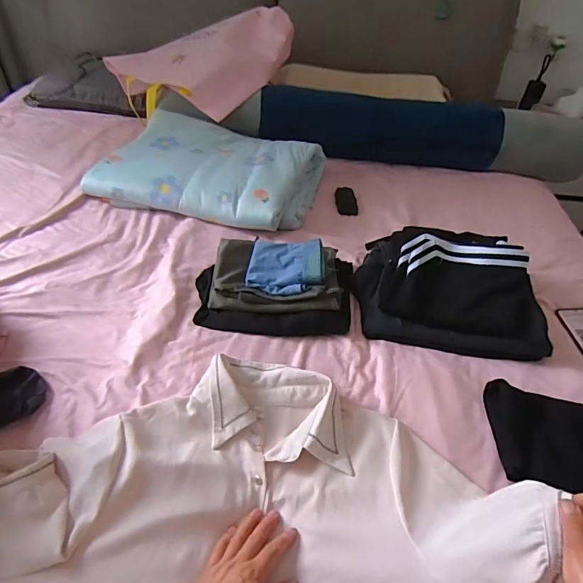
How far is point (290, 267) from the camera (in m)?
0.782
